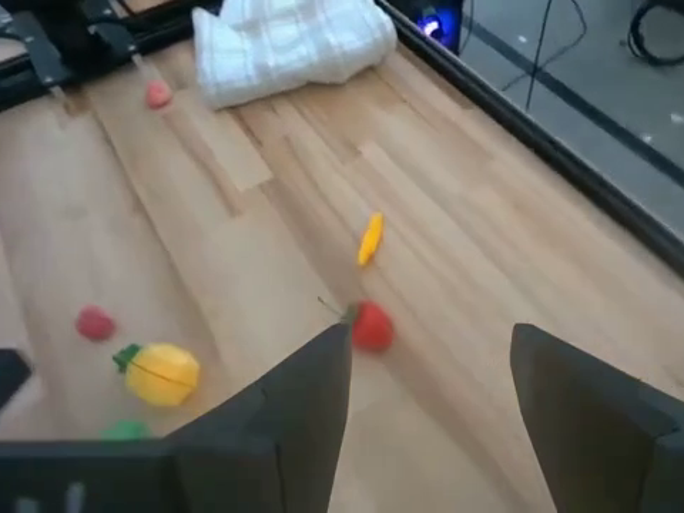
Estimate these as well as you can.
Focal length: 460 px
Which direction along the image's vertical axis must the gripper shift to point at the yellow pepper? down
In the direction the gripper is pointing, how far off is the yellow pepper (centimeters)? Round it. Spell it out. twenty-one centimetres
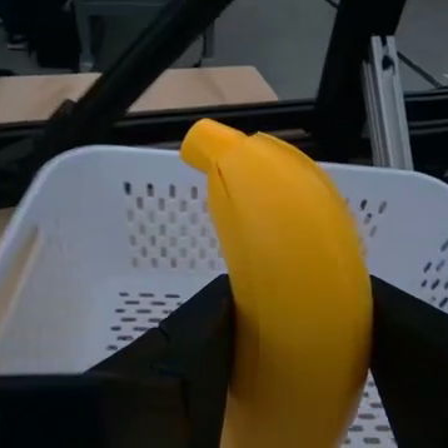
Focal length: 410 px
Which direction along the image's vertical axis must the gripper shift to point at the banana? up
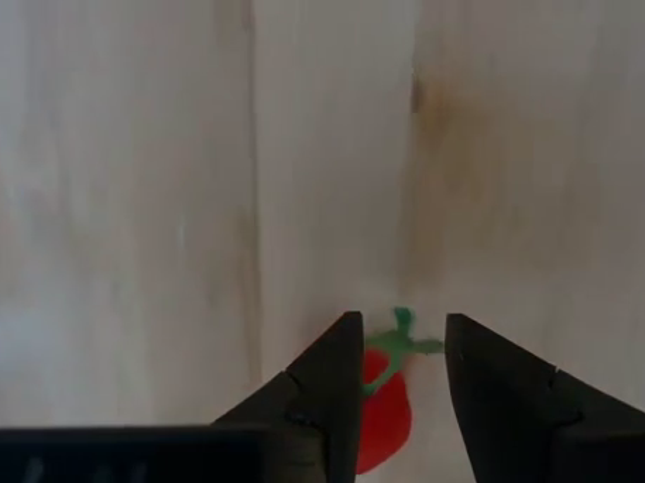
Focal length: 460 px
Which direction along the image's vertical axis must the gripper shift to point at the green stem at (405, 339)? down
